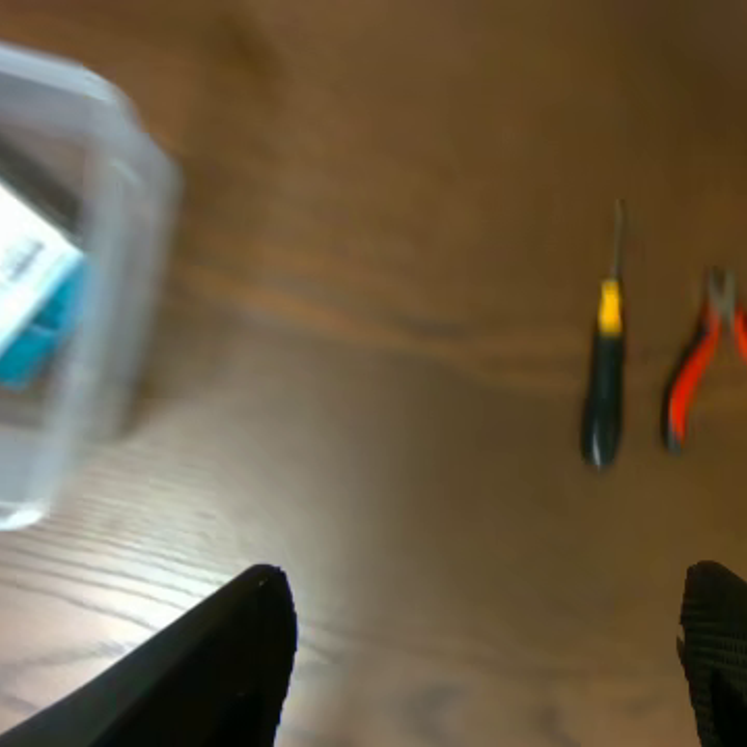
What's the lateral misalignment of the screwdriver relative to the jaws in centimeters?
6.9 to the right

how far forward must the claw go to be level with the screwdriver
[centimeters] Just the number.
26.1

